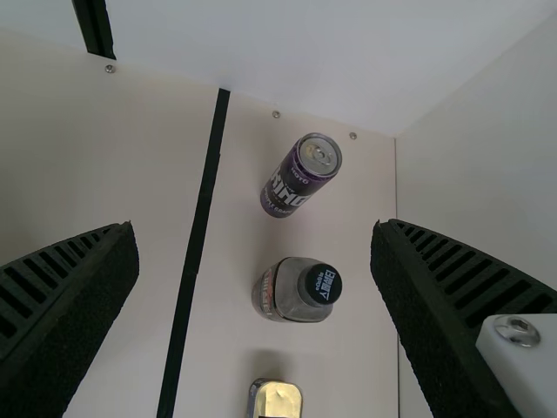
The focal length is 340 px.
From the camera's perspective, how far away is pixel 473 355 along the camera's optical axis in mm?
61

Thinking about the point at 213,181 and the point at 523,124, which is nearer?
the point at 523,124

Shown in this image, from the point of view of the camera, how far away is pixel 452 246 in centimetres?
9.1

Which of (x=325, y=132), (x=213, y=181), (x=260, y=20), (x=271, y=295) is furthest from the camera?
(x=325, y=132)

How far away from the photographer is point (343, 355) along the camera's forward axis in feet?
1.541

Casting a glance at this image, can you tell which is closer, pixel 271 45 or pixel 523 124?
pixel 523 124

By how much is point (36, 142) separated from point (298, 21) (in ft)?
1.204

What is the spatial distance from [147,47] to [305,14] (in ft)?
0.748

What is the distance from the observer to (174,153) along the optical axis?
0.487 metres

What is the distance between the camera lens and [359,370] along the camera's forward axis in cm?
47.0

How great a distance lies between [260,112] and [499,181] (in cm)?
35.0

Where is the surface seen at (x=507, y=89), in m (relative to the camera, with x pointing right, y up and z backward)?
(0.278, 0.145, -0.411)

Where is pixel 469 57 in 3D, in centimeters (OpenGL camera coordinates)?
(25.0, 19.8, -44.4)

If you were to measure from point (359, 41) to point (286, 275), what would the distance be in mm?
312

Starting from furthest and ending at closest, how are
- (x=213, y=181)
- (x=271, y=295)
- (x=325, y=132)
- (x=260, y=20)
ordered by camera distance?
(x=325, y=132), (x=213, y=181), (x=260, y=20), (x=271, y=295)

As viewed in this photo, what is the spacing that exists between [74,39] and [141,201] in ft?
0.835

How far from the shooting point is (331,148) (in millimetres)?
385

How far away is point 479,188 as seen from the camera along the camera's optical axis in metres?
0.423

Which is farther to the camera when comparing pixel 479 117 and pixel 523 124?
pixel 479 117

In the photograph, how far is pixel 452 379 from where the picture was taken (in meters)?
0.063

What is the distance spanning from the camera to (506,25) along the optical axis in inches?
15.65

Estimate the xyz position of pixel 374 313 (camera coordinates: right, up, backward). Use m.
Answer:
(0.141, -0.155, -0.503)

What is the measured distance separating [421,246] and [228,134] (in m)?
0.459
